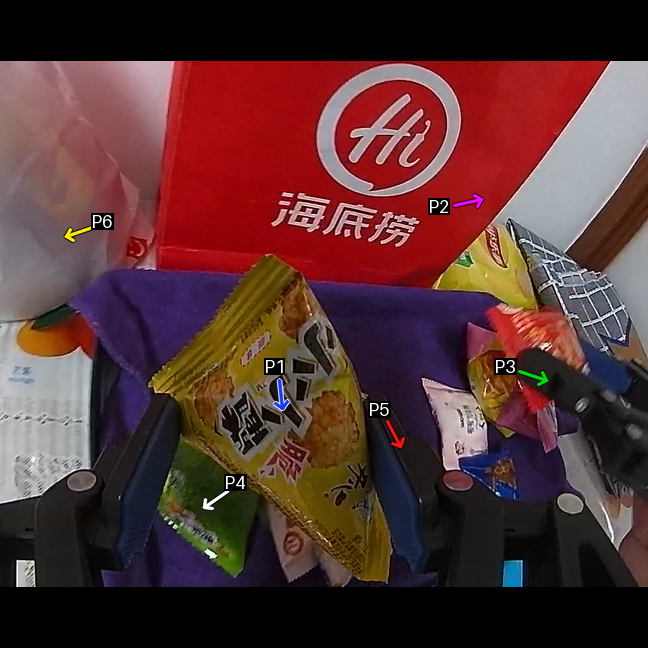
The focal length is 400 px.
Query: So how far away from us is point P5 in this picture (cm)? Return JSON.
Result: {"estimate_cm": 9.5}
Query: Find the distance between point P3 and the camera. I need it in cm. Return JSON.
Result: {"estimate_cm": 16.3}
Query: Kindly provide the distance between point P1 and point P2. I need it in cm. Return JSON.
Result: {"estimate_cm": 21.7}
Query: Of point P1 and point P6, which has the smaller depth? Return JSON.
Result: {"estimate": "point P1"}
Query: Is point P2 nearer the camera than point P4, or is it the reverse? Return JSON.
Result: {"estimate": "point P4"}
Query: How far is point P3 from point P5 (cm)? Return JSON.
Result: {"estimate_cm": 10.8}
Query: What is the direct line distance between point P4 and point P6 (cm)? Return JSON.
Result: {"estimate_cm": 15.6}
